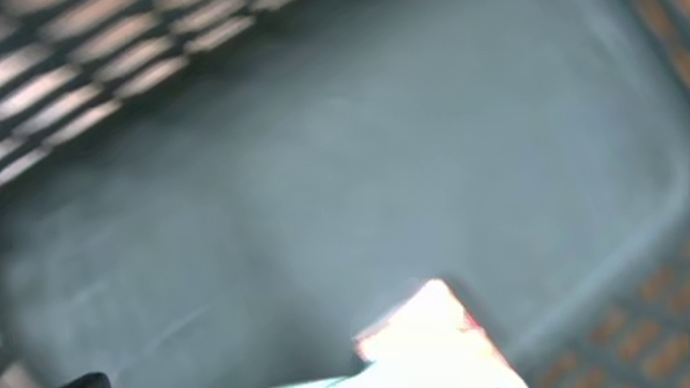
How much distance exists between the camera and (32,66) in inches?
8.24

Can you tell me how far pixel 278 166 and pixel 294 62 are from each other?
0.054 metres

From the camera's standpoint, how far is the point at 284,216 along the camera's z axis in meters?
0.300

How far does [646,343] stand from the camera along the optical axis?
10.22 inches

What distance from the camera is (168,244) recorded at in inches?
11.59

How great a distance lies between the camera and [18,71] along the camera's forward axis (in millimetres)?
207

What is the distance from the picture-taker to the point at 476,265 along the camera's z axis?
1.003 ft

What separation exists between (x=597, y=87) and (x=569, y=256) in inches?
3.93

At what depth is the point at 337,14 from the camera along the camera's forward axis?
303mm

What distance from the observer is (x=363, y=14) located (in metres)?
0.305

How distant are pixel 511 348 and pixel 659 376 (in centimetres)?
8.1

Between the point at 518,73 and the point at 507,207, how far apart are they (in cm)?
7.6

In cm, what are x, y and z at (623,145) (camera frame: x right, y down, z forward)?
(16.3, -2.8, 31.7)

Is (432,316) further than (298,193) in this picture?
No

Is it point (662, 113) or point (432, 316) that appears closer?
point (432, 316)

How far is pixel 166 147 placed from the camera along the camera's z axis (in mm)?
295

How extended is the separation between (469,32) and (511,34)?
0.025 meters

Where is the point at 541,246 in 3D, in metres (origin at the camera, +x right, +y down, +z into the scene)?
(0.110, 0.029, 0.309)

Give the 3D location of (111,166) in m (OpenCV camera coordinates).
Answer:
(-0.112, -0.013, 0.291)

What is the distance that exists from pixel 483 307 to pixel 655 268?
10.1cm

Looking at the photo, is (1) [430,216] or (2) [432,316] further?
(1) [430,216]
